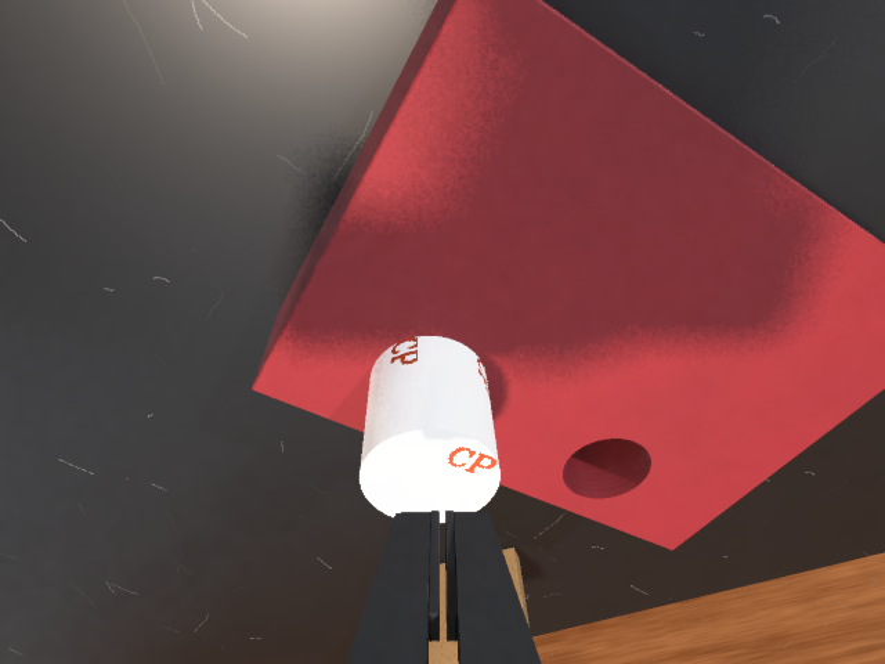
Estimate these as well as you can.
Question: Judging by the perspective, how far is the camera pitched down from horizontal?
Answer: 55 degrees

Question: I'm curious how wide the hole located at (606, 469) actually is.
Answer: 1.1 in

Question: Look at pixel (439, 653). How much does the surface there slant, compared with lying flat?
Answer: 90 degrees

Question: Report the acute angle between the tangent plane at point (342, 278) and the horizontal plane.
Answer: 0 degrees

